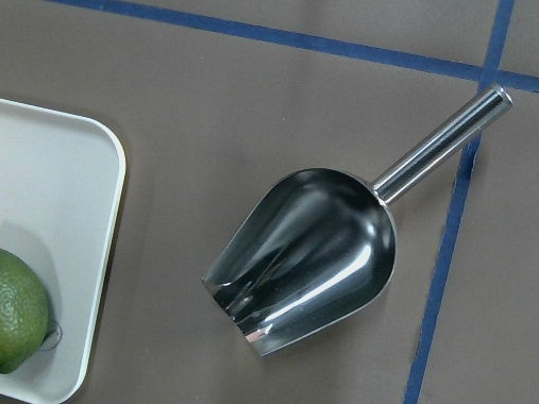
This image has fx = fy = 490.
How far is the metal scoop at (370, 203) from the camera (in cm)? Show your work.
Physical span ≈ 23.7 cm
Edges: (230, 317), (507, 94)
Span in pixels = √((507 - 230)² + (317 - 94)²) = 356 px
Distance from the camera = focal length × physical span / span in pixels = 490 × 23.7 / 356 = 32.6 cm
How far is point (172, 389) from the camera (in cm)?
37.6
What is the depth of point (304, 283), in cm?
33.1
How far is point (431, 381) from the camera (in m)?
0.351
